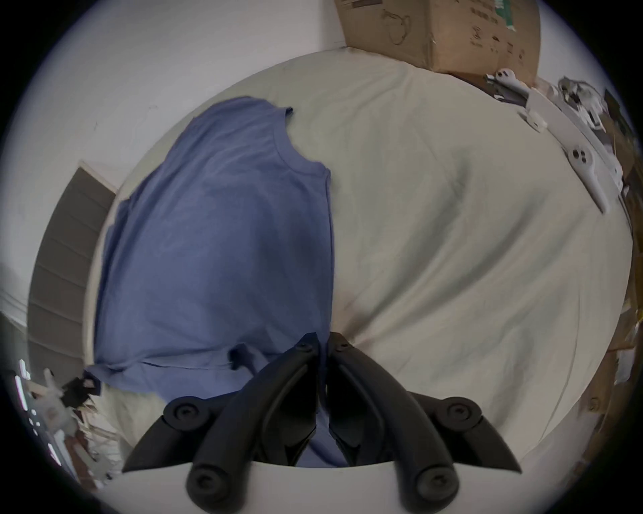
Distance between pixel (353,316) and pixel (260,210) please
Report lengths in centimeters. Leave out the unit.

12

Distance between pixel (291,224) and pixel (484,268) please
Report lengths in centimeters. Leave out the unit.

15

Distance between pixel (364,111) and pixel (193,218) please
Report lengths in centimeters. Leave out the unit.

25

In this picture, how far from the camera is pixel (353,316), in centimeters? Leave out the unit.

12

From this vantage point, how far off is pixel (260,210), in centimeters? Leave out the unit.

17

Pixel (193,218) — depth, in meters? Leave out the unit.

0.19

